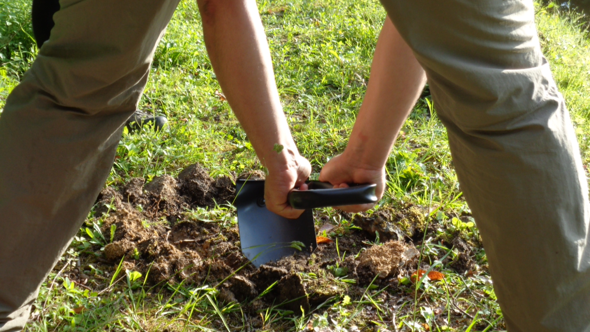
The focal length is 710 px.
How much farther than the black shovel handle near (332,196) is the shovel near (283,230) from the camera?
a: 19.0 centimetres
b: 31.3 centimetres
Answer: a
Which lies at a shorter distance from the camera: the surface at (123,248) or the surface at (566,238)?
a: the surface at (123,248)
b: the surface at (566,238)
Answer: b
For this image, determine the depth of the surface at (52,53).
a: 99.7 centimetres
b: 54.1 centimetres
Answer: a
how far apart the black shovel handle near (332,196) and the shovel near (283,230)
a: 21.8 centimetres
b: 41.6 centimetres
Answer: a
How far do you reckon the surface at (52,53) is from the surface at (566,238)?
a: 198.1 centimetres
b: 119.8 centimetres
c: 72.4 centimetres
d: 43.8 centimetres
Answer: c
